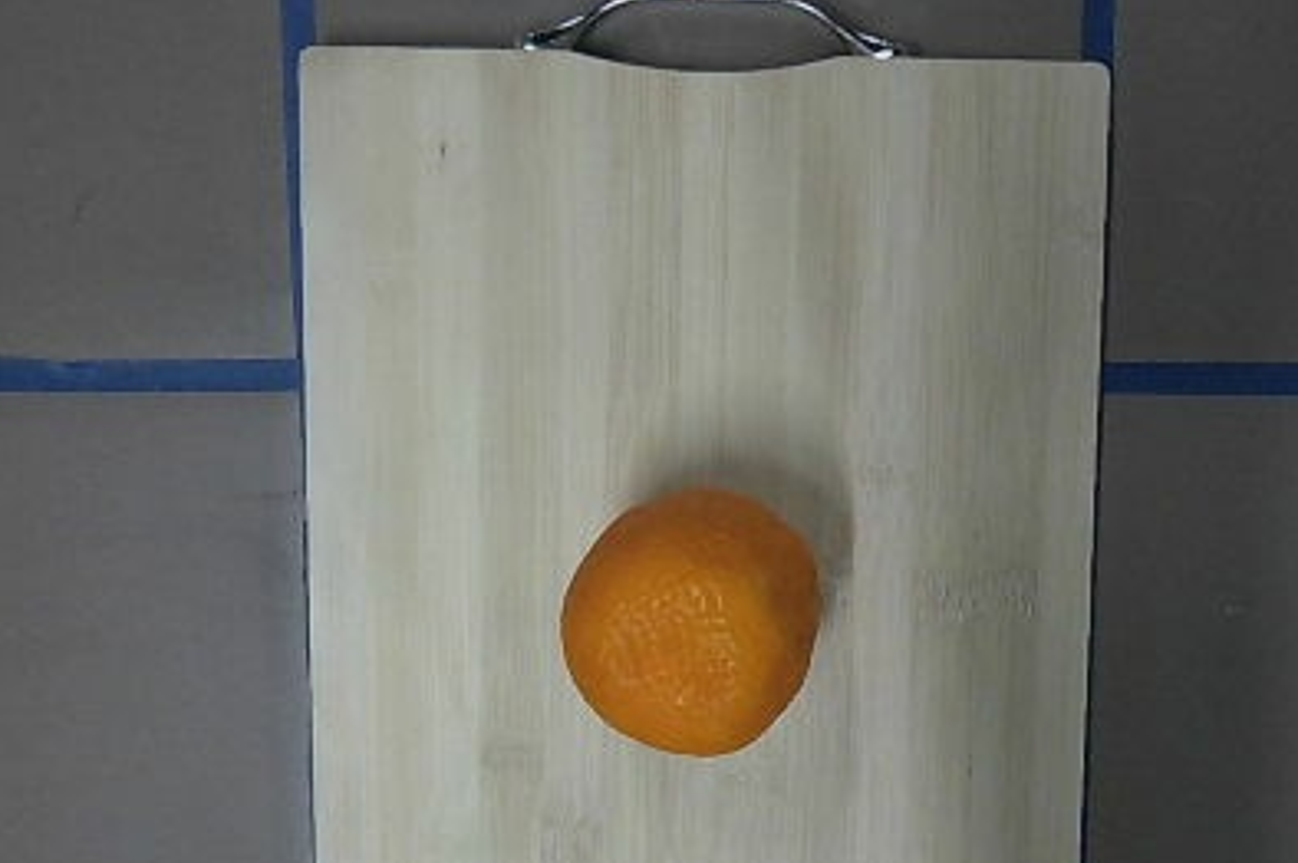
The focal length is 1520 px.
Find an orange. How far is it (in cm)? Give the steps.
Position in the image: (690, 611)
Edge pixels: (635, 734), (753, 499)
Span in the image = √((753 − 635)² + (734 − 499)²) = 263 px
Physical span ≈ 7.3 cm
Distance from the camera = focal length × physical span ÷ span in the image = 1520 × 7.3 ÷ 263 = 42.2 cm
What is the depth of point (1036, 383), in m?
0.465
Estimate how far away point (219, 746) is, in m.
0.487
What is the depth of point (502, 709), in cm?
47.6
